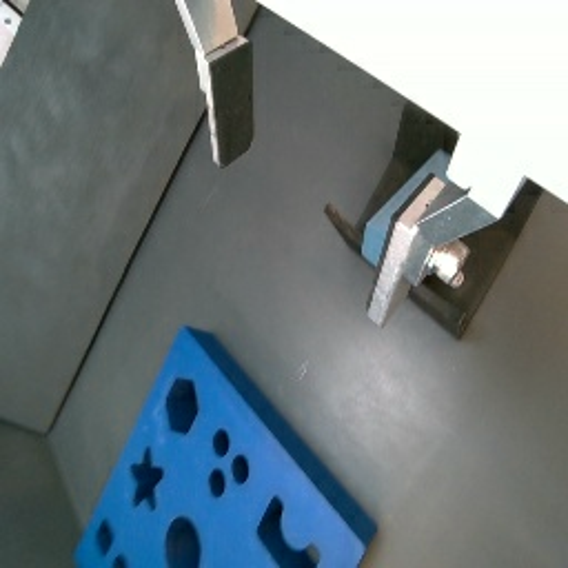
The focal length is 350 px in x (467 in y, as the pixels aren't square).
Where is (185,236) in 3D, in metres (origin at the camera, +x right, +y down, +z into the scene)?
(-0.119, -0.049, 0.450)

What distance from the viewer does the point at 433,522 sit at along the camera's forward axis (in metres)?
0.278

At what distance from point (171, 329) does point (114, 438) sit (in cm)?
13.5

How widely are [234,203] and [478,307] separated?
27.3cm

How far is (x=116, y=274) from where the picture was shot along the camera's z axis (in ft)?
1.573

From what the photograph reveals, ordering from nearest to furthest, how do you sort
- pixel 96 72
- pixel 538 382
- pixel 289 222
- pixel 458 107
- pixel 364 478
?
pixel 458 107 < pixel 538 382 < pixel 364 478 < pixel 289 222 < pixel 96 72

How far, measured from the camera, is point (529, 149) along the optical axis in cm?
6.3

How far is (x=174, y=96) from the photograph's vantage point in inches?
17.67

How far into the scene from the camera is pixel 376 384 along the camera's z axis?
31.6 centimetres

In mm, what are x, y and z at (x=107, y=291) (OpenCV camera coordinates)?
(-236, 6, 481)

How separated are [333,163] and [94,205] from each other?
1.028 ft

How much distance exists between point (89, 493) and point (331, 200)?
415 millimetres

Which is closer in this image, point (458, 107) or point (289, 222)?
point (458, 107)

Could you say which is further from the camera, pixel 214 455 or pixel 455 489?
pixel 214 455

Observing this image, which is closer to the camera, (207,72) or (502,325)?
(207,72)

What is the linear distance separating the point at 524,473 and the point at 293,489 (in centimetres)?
17.4

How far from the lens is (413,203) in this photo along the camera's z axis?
102 mm

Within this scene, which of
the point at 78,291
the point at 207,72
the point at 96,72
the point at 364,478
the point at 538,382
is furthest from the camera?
the point at 78,291

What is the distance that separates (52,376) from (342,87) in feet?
1.576

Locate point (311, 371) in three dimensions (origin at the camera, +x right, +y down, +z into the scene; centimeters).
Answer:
(3.4, 6.3, 34.5)

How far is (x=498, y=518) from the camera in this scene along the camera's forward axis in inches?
10.23

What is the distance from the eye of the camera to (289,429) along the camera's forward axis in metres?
0.334

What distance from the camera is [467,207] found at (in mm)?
90
